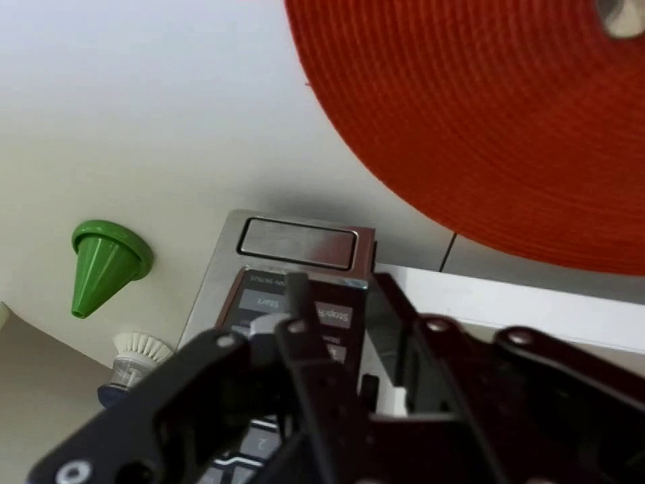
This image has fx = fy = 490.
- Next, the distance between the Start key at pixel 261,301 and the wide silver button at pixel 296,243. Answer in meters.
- 0.043 meters.
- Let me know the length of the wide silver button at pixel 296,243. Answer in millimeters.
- 64 millimeters.
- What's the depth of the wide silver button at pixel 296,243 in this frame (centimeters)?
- 28.1 centimeters.
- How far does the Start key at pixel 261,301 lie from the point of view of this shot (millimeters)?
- 258 millimeters.
